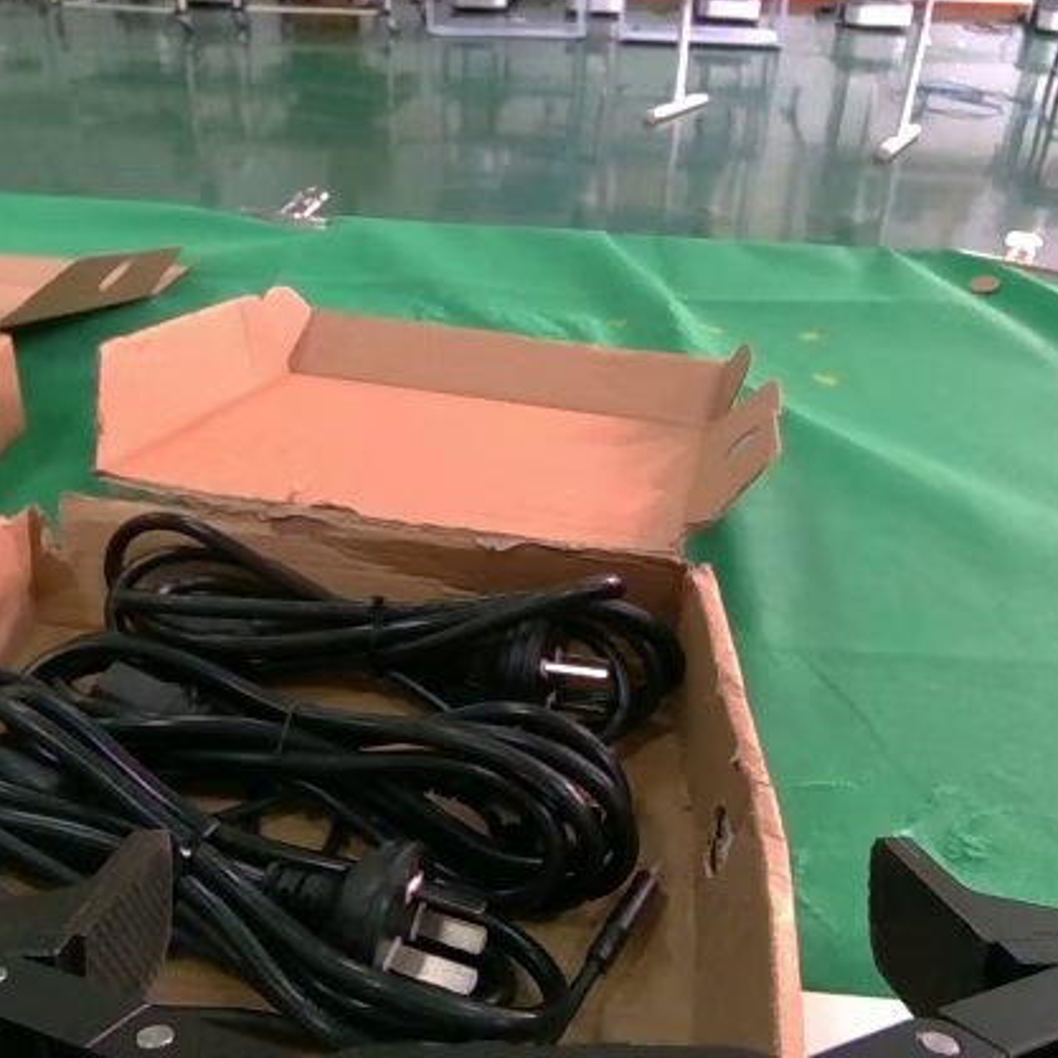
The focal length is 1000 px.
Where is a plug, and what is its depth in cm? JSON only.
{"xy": [379, 912], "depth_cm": 23.0}
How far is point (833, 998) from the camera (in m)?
0.251
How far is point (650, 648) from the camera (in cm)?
32.1
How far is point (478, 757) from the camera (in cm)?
27.3
